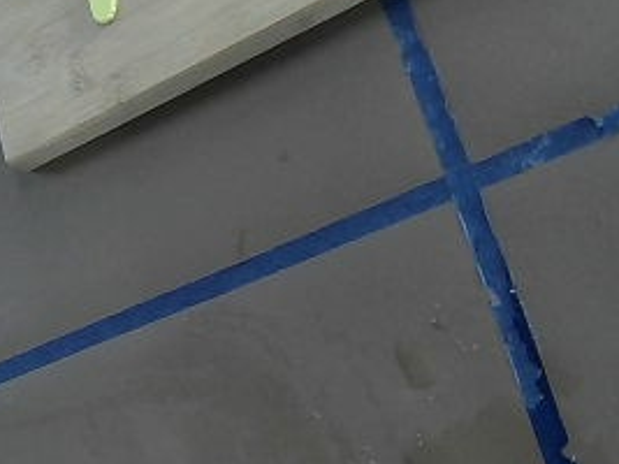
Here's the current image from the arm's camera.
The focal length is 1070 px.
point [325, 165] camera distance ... 17.1 in
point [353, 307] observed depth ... 16.6 in
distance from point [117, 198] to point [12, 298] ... 2.9 in
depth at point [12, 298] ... 19.4 in
